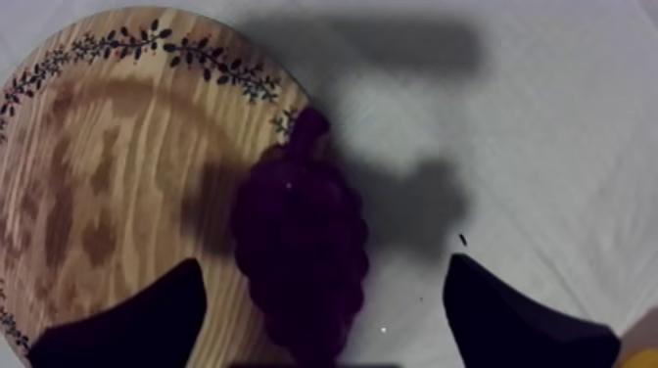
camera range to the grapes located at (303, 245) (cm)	15.1
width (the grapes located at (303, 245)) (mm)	60
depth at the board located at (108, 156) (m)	0.202
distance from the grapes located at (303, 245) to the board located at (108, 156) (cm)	14.3
